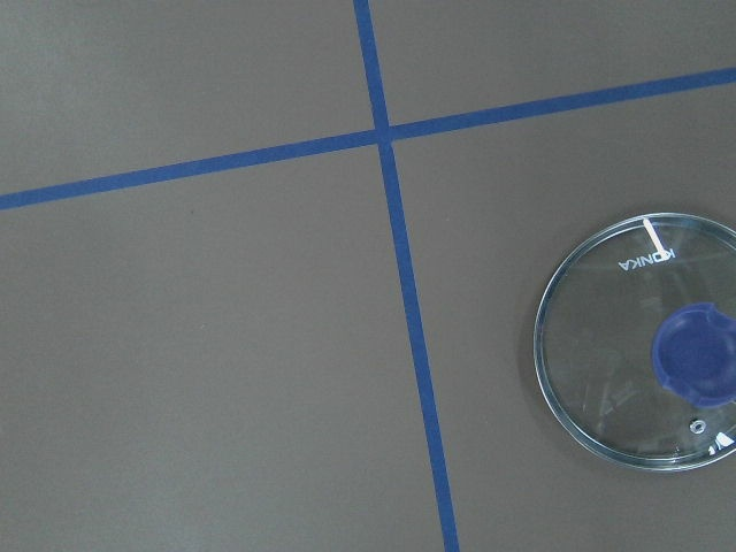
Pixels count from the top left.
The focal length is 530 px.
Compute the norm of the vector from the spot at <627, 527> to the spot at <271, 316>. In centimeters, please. roughly 28.8 centimeters
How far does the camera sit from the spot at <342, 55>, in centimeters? roughly 36.4 centimeters
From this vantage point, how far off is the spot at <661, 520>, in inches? roughly 14.6 inches
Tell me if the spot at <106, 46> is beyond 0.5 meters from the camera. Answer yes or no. no
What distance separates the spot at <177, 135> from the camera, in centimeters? roughly 36.9 centimeters
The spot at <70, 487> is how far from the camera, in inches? roughly 15.0 inches
